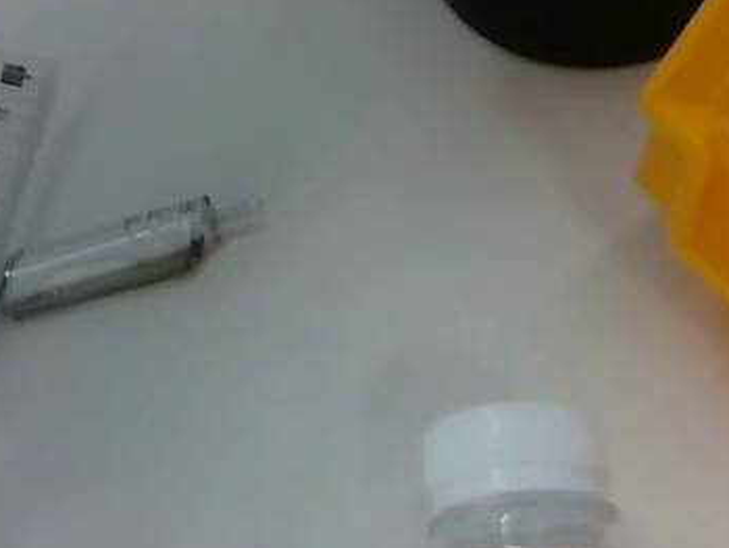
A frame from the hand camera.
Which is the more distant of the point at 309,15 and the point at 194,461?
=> The point at 309,15 is the farther one.
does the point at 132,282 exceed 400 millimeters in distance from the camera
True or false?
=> False.
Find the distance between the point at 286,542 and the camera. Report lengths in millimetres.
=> Estimated at 254 millimeters.
